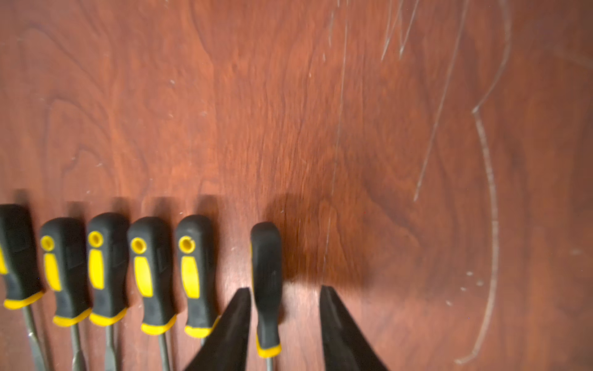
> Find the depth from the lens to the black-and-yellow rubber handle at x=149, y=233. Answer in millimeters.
105 mm
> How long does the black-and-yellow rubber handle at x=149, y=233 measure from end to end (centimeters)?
6.3 cm
